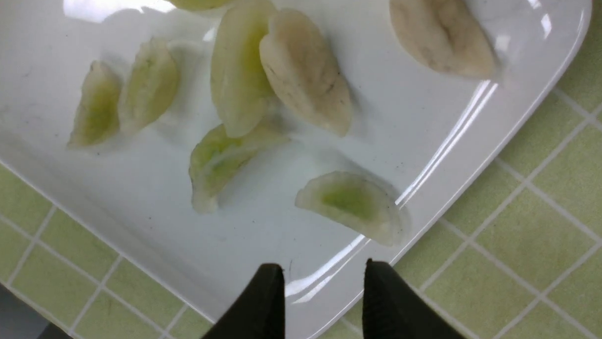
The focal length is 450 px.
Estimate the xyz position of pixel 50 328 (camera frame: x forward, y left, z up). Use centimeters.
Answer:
(29.3, 16.3, -10.4)

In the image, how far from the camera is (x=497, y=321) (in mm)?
236

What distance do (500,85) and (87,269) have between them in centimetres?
24.8

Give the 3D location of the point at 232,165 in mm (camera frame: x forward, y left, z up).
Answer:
(215, 33, 2)

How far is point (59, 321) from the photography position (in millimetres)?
283

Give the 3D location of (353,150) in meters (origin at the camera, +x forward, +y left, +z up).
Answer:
(0.222, -0.026, 0.010)

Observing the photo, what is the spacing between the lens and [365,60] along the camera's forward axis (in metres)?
0.212

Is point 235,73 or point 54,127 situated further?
point 54,127

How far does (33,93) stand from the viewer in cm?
24.2

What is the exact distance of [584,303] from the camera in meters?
0.227

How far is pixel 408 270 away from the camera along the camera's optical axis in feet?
0.778

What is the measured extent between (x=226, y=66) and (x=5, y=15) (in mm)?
125

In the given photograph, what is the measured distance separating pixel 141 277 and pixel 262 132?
124 millimetres

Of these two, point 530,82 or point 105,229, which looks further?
point 105,229

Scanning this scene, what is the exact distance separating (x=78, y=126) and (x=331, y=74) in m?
0.131

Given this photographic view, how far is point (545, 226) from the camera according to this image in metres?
0.221

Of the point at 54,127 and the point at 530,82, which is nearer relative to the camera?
the point at 530,82

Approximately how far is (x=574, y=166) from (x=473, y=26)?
3.34 inches

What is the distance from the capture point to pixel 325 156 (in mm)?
225

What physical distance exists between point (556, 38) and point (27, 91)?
25.5cm

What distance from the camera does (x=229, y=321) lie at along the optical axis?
0.086 m
